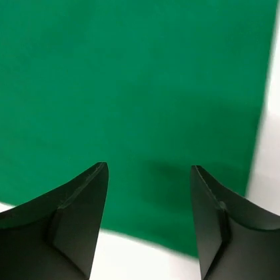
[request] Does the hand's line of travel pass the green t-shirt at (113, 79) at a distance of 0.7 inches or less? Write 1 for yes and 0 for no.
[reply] 0
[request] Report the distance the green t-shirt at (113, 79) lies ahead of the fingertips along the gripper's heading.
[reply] 76 millimetres.
